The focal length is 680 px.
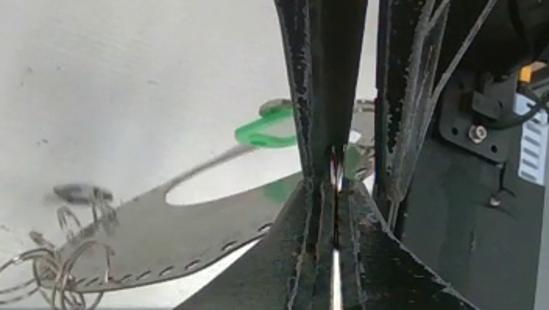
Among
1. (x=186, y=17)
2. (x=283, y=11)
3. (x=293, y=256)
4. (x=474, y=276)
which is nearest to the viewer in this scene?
(x=293, y=256)

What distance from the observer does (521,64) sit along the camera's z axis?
517 millimetres

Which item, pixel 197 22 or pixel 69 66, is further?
pixel 197 22

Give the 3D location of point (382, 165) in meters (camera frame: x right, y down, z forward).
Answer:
(0.024, 0.002, 0.145)

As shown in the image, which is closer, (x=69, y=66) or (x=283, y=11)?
(x=283, y=11)

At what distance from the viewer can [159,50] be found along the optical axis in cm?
43.9

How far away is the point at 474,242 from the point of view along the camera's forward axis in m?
0.505

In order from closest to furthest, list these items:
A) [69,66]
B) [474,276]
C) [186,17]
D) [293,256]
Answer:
[293,256], [69,66], [186,17], [474,276]

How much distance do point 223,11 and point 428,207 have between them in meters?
0.204

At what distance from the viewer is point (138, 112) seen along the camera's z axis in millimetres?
425

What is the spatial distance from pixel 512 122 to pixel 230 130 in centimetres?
23.5

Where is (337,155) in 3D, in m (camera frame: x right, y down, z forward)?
(0.014, 0.000, 0.152)

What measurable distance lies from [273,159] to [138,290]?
0.384 ft

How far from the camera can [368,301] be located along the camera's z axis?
0.268ft

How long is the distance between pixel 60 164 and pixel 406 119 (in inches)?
11.88

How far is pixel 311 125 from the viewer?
0.483ft

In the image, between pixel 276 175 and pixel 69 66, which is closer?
pixel 69 66

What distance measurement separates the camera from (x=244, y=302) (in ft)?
0.269

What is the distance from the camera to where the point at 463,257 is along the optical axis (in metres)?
0.498

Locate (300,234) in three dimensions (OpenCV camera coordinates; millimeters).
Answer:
(4, 12, 108)

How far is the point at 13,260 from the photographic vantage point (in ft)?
1.247

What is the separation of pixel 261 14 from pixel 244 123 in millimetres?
82

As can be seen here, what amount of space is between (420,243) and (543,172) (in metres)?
0.142
